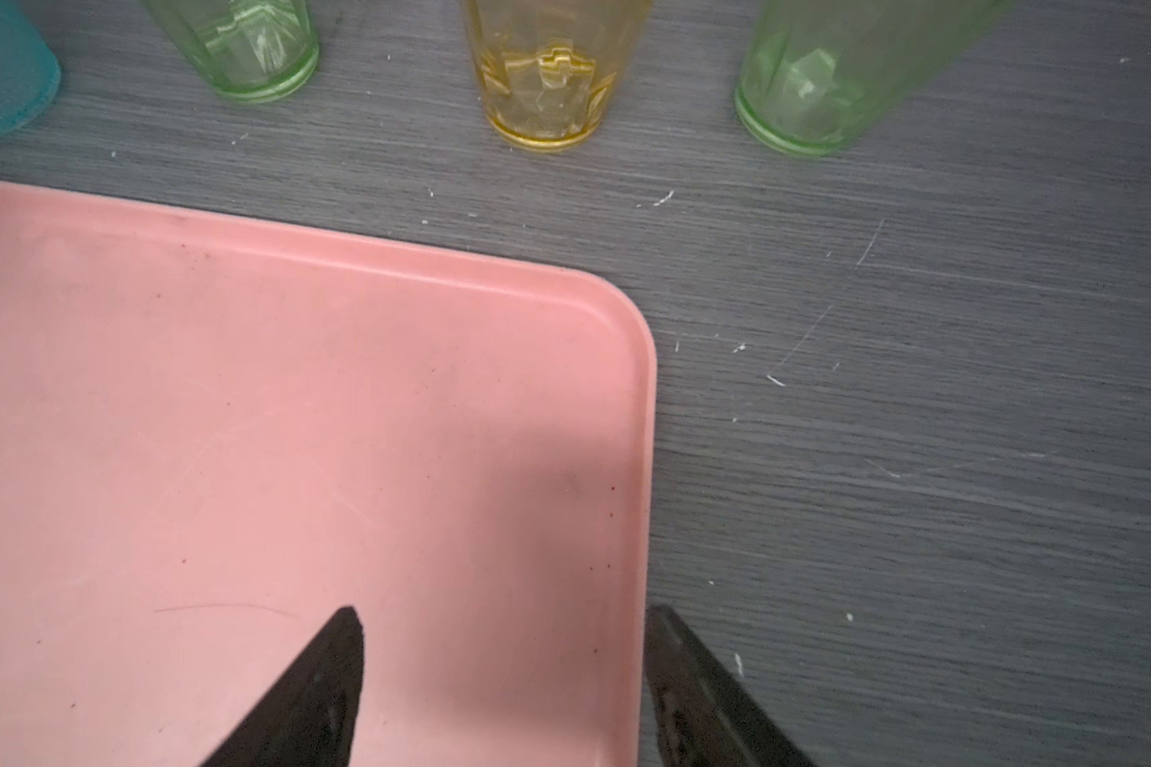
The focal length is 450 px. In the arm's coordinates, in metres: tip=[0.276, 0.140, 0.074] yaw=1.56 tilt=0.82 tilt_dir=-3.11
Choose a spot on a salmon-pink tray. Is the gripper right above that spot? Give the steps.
Salmon-pink tray: pixel (230, 425)
Where the gripper would land: (512, 593)
Gap right in the image ≈ -0.107 m
Gap up in the image ≈ 0.055 m
Image right, in the arm's axes = (cos(yaw), sin(yaw)) = (cos(1.56), sin(1.56)) = (0.011, 1.000)
Image up, in the arm's axes = (-sin(yaw), cos(yaw)) = (-1.000, 0.011)
Move = gap right · image right + gap up · image up = -0.107 · (0.011, 1.000) + 0.055 · (-1.000, 0.011) = (-0.056, -0.106) m
Target = tip + move = (0.276, 0.140) + (-0.056, -0.106) = (0.220, 0.034) m
Distance to move = √((-0.056)² + (-0.106)²) = 0.120 m
Lined up (within 0.02 m)? 0.120 ≥ 0.02, so no
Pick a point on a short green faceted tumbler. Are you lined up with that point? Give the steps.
Short green faceted tumbler: pixel (855, 32)
Where the gripper would land: (512, 593)
Gap right in the image ≈ 0.124 m
Gap up in the image ≈ 0.172 m
Image right, in the arm's axes = (cos(yaw), sin(yaw)) = (cos(1.56), sin(1.56)) = (0.011, 1.000)
Image up, in the arm's axes = (-sin(yaw), cos(yaw)) = (-1.000, 0.011)
Move = gap right · image right + gap up · image up = 0.124 · (0.011, 1.000) + 0.172 · (-1.000, 0.011) = (-0.171, 0.126) m
Target = tip + move = (0.276, 0.140) + (-0.171, 0.126) = (0.105, 0.266) m
Distance to move = √((-0.171)² + 0.126²) = 0.212 m
Lined up (within 0.02 m)? 0.212 ≥ 0.02, so no
